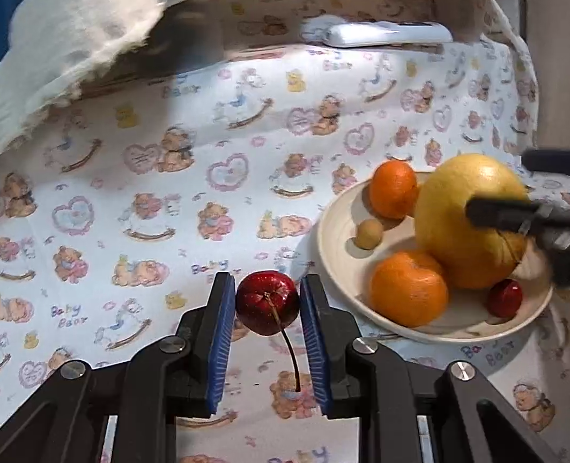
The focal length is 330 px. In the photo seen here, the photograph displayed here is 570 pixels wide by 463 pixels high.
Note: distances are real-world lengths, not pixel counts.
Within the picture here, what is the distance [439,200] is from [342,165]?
0.471 feet

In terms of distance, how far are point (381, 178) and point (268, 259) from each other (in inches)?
4.58

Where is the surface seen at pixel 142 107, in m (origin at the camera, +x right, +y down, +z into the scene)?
(-0.099, -0.086, 0.203)

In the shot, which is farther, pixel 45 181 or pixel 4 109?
pixel 45 181

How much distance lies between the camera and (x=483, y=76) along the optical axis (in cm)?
34.5

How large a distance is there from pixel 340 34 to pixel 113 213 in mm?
245

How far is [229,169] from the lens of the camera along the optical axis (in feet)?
0.862

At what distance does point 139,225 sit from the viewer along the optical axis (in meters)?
0.251

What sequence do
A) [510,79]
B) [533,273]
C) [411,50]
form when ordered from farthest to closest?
1. [510,79]
2. [411,50]
3. [533,273]

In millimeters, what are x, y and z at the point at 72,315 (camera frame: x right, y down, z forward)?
(-172, 74, 224)

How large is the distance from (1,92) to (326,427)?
0.253m

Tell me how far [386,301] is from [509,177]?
113mm

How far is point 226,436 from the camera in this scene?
155 millimetres

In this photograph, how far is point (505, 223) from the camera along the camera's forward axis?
0.433ft

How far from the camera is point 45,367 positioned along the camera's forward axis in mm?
182

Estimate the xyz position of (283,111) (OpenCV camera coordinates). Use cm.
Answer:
(-0.1, -9.6, 25.2)

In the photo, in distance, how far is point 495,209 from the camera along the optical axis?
0.138 meters

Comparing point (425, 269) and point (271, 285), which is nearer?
point (271, 285)

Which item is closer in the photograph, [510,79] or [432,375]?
[432,375]

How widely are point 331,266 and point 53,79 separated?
199 millimetres

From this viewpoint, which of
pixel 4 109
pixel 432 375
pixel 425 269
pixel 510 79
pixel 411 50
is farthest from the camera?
pixel 510 79

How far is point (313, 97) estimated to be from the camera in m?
0.256

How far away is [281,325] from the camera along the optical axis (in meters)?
0.128
